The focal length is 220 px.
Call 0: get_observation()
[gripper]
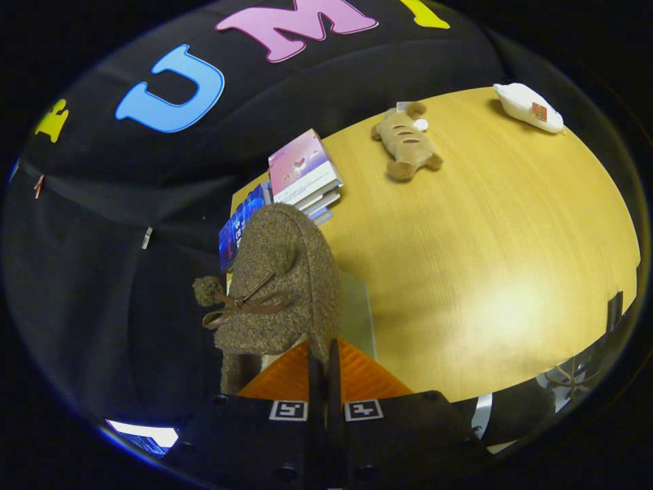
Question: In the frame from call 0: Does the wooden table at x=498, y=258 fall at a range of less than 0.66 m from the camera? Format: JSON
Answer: {"value": true}

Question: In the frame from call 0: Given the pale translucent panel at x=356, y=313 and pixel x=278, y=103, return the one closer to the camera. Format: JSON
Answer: {"value": "pale translucent panel at x=356, y=313"}

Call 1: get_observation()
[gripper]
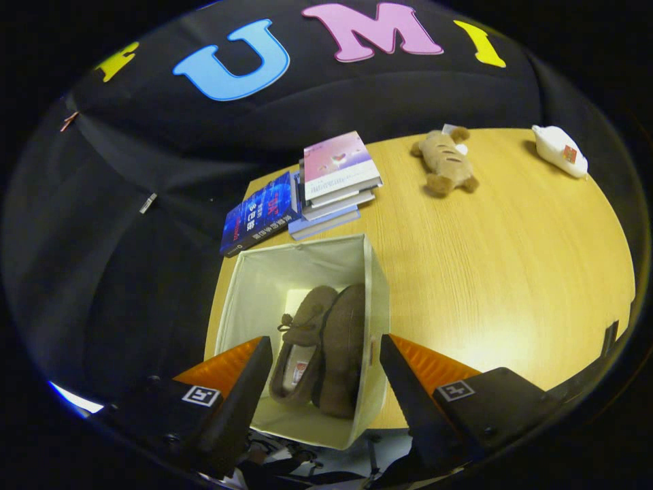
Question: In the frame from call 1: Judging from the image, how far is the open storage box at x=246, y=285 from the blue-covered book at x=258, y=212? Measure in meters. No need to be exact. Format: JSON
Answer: {"value_m": 0.29}

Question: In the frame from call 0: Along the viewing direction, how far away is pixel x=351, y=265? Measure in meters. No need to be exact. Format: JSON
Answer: {"value_m": 0.45}

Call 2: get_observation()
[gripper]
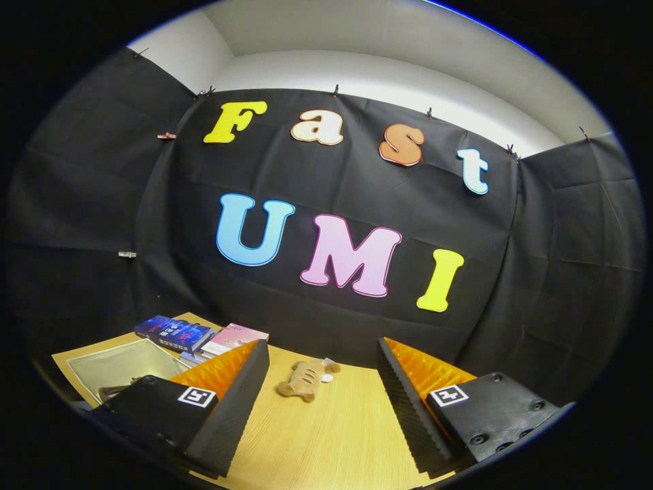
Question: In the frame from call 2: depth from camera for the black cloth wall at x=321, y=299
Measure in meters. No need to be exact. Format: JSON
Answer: {"value_m": 0.90}

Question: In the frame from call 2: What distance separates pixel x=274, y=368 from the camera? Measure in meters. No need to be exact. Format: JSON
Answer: {"value_m": 0.66}

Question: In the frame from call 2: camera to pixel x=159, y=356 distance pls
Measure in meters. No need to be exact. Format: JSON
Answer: {"value_m": 0.35}

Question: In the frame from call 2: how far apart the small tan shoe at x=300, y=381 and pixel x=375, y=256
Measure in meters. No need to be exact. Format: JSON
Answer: {"value_m": 0.61}

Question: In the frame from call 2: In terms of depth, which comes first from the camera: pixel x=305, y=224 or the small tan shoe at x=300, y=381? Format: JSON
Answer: {"value": "small tan shoe at x=300, y=381"}

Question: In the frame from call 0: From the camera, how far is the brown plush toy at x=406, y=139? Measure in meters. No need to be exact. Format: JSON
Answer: {"value_m": 0.40}

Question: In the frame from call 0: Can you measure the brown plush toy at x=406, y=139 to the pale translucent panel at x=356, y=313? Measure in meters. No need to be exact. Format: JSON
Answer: {"value_m": 0.40}

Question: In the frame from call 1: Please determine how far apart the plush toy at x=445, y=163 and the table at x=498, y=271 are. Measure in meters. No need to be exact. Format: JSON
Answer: {"value_m": 0.28}

